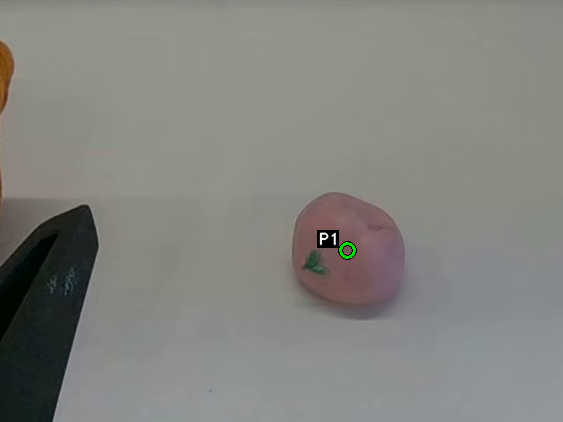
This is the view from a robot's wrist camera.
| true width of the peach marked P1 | 0.056 metres |
